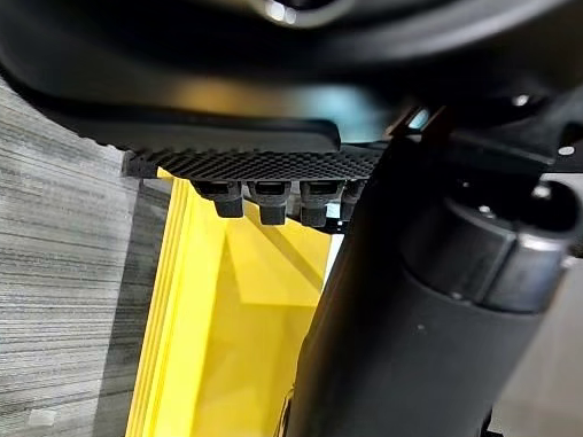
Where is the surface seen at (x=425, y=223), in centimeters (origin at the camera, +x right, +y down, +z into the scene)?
(2.0, 0.1, 5.2)

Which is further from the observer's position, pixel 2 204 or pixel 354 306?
pixel 2 204

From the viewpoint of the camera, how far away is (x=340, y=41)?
47mm

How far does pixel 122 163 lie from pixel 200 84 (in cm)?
67.9

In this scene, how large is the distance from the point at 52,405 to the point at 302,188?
27.73 inches

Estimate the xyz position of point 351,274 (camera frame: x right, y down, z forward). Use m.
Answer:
(0.011, 0.011, 0.063)

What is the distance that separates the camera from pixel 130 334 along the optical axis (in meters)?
0.68

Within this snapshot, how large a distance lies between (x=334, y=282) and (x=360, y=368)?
1.7cm

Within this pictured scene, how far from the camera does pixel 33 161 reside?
55.4 centimetres

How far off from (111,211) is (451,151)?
0.69 m

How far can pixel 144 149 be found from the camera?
0.07 m

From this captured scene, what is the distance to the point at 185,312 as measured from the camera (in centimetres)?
54.6

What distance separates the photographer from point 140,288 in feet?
2.28

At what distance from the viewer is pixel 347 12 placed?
44mm

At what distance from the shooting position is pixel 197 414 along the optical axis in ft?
1.87

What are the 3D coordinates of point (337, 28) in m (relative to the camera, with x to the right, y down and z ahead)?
(0.006, -0.024, 0.046)

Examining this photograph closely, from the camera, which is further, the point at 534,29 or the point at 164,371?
the point at 164,371

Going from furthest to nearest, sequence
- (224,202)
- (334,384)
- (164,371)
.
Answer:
(164,371)
(224,202)
(334,384)

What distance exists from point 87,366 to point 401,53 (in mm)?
759

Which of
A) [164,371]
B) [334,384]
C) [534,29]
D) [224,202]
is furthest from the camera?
[164,371]

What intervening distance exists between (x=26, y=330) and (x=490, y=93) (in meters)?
0.71

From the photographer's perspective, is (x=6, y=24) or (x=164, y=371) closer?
(x=6, y=24)

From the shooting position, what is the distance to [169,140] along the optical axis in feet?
0.21
